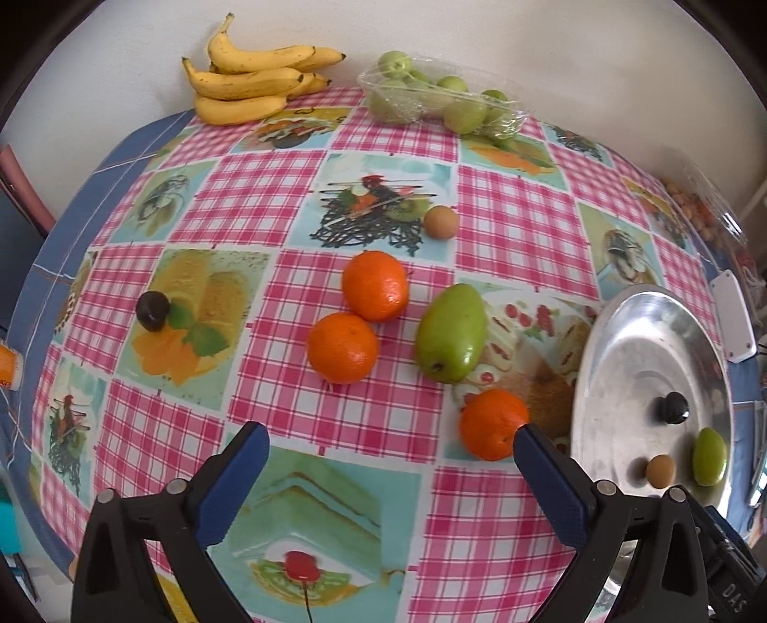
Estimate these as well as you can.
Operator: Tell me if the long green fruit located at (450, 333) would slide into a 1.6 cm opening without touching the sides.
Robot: no
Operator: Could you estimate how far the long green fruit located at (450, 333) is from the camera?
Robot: 14.1 cm
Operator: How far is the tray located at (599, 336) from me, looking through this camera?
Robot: 14.2 cm
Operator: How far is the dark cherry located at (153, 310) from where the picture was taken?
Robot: 15.8 cm
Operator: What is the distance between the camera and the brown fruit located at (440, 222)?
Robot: 18.7 cm
